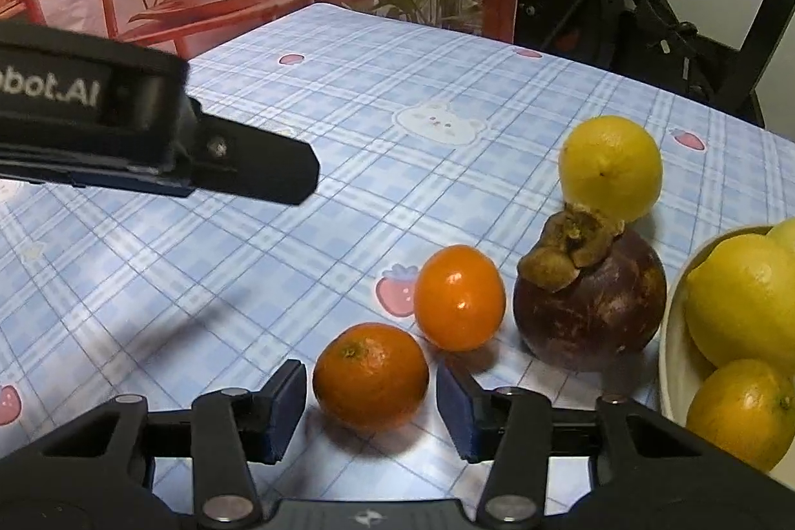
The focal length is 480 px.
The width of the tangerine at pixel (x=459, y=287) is 3.4 cm.
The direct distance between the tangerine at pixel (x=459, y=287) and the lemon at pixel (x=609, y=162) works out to 9.6 cm.
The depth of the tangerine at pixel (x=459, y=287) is 17.0 cm.
